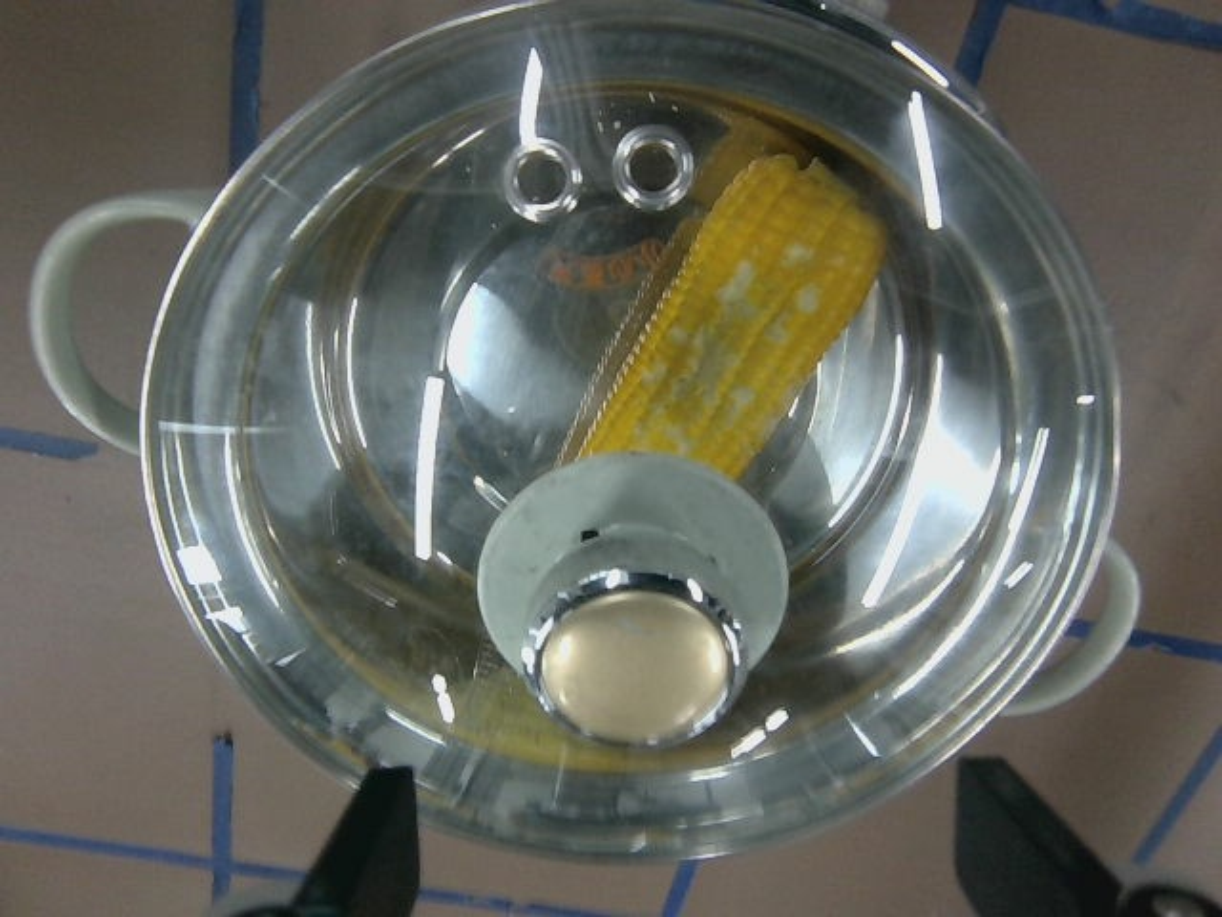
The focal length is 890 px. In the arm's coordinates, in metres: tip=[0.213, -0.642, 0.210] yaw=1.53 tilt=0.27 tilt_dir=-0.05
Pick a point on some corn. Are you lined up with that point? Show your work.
Corn: at (707, 371)
Where the gripper would land: (674, 715)
Error right in the picture ≈ 0.015 m
Error up in the picture ≈ 0.041 m
Picture right, in the arm's axes = (cos(yaw), sin(yaw)) = (cos(1.53), sin(1.53)) = (0.041, 0.999)
Picture up, in the arm's axes = (-sin(yaw), cos(yaw)) = (-0.999, 0.041)
Move = error right · picture right + error up · picture up = 0.015 · (0.041, 0.999) + 0.041 · (-0.999, 0.041) = (-0.040, 0.017) m
Target = tip + move = (0.213, -0.642) + (-0.040, 0.017) = (0.173, -0.625) m
Distance to move = √((-0.040)² + 0.017²) = 0.043 m
Lined up (within 0.02 m)? 0.043 ≥ 0.02, so no
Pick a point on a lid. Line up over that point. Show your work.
Lid: at (722, 237)
Where the gripper would land: (674, 715)
Error right in the picture ≈ 0.019 m
Error up in the picture ≈ 0.077 m
Picture right, in the arm's axes = (cos(yaw), sin(yaw)) = (cos(1.53), sin(1.53)) = (0.041, 0.999)
Picture up, in the arm's axes = (-sin(yaw), cos(yaw)) = (-0.999, 0.041)
Move = error right · picture right + error up · picture up = 0.019 · (0.041, 0.999) + 0.077 · (-0.999, 0.041) = (-0.076, 0.022) m
Target = tip + move = (0.213, -0.642) + (-0.076, 0.022) = (0.137, -0.620) m
Distance to move = √((-0.076)² + 0.022²) = 0.079 m
Lined up already (within 0.02 m)? 0.079 ≥ 0.02, so no
